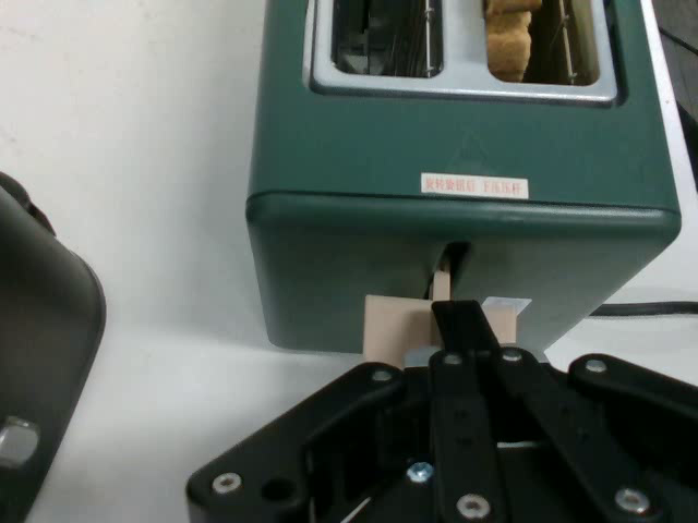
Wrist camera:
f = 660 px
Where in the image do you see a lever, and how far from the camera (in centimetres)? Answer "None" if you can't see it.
(387,327), 21.2 cm
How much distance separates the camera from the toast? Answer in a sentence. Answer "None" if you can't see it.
Seen from the camera, the toast lies at a depth of 20.5 cm.
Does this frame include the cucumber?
no
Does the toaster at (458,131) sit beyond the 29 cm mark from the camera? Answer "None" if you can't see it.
no
